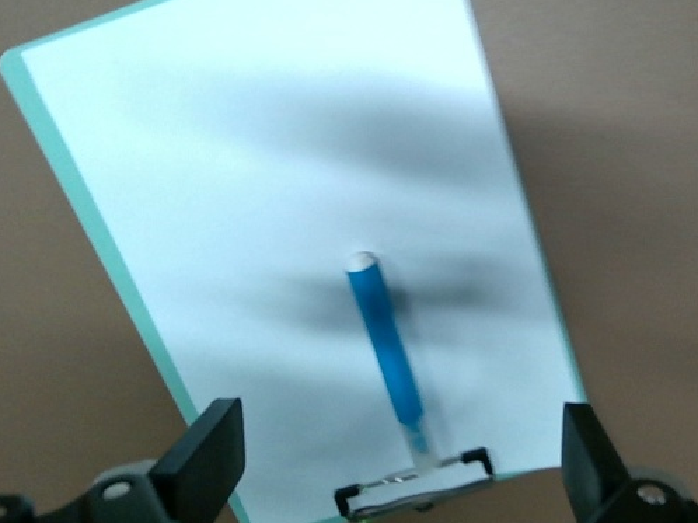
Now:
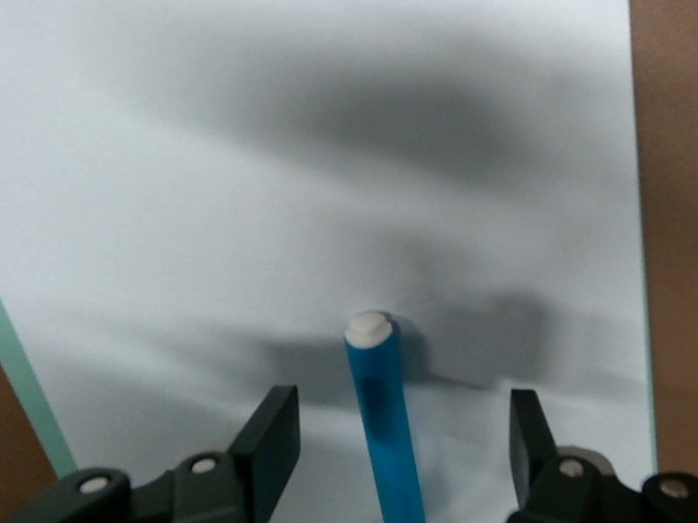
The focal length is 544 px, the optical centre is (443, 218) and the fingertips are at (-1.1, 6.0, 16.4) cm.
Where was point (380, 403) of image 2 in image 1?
[373, 307]
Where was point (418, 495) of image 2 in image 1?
[409, 374]
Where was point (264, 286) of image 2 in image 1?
[290, 244]
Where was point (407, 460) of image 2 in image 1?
[398, 350]
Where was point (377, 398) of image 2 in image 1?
[370, 305]
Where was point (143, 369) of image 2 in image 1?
[224, 310]
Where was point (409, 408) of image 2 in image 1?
[395, 314]
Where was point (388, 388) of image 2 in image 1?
[378, 299]
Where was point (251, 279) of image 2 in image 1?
[282, 240]
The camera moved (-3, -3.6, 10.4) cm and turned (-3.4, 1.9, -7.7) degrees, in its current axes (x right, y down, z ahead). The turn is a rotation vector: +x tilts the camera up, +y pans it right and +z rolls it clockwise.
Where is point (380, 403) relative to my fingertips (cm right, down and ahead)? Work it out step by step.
In image 1: (373, 307)
Lens distortion: small
Corrected for the turn = (373, 307) rotated by (3.4, -1.9, 7.7) degrees = (346, 263)
Disparity in y = 263 - 403 = -140 px
Pixels from centre = 263 - 218 = 45 px
Depth = (focal length * move down - pixels from centre * move ahead) / disparity = (544 * (-3.6) - 45 * 10.4) / (-140) = (-1958.4 - 468) / (-140) = -2426.4 / (-140) = 17.3 cm
Right of the camera = (x - centre x) * depth / focal length = (380 - 443) * 17.3 / 544 = -2.0 cm
Down from the camera = (y - centre y) * depth / focal length = (403 - 218) * 17.3 / 544 = 5.9 cm
From the fingertips = (right, down, depth) - fingertips = (-2.0, 5.9, 17.3) - (-1.1, 6.0, 16.4) = (-0.9, -0.1, 0.9) cm
Is that point where the fingertips would close? maybe
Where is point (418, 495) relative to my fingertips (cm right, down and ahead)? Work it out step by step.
In image 1: (409, 374)
Lens distortion: small
Corrected for the turn = (409, 374) rotated by (3.4, -1.9, 7.7) degrees = (373, 333)
Disparity in y = 333 - 495 = -162 px
Pixels from centre = 333 - 218 = 115 px
Depth = (focal length * move down - pixels from centre * move ahead) / disparity = (544 * (-3.6) - 115 * 10.4) / (-162) = (-1958.4 - 1196) / (-162) = -3154.4 / (-162) = 19.5 cm
Right of the camera = (x - centre x) * depth / focal length = (418 - 443) * 19.5 / 544 = -0.9 cm
Down from the camera = (y - centre y) * depth / focal length = (495 - 218) * 19.5 / 544 = 9.9 cm
From the fingertips = (right, down, depth) - fingertips = (-0.9, 9.9, 19.5) - (-1.1, 6.0, 16.4) = (0.2, 3.9, 3.1) cm
Is that point where the fingertips would close? no
